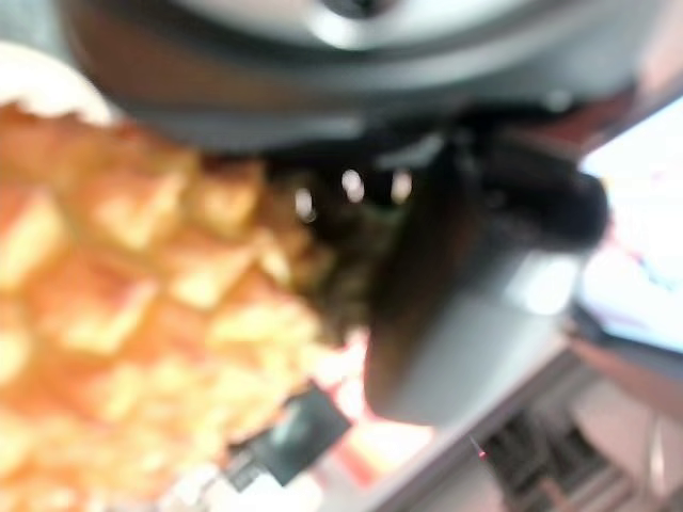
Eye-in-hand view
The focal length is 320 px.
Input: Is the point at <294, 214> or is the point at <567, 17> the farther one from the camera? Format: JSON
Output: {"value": "point at <294, 214>"}
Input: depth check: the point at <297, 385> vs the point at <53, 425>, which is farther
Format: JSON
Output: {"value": "point at <297, 385>"}
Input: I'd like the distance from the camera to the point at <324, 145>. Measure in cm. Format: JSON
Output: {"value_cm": 6.2}
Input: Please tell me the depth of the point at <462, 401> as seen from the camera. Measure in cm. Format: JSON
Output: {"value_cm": 7.2}
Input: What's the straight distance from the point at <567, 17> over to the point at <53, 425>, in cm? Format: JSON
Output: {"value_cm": 10.1}
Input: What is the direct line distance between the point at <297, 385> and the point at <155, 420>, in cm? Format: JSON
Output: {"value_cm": 3.6}
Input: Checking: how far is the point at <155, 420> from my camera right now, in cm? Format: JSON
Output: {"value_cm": 6.9}
